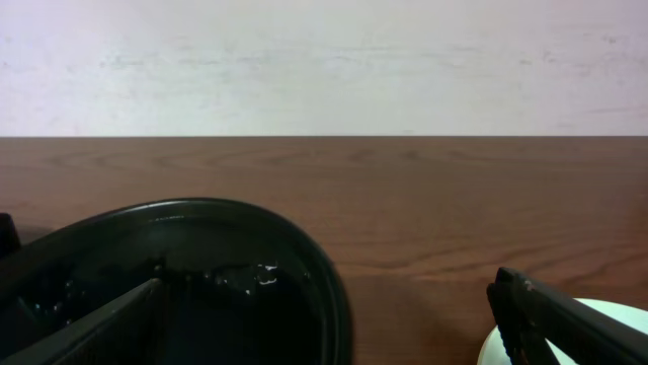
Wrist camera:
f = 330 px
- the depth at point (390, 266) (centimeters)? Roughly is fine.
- 33 cm from the camera.
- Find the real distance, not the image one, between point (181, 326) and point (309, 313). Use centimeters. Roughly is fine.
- Straight line: 11 cm.
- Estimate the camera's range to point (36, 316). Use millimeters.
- It's about 283 mm away.
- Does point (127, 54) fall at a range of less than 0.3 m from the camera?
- no
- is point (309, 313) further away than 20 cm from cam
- yes
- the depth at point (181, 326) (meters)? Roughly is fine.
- 0.28 m from the camera.
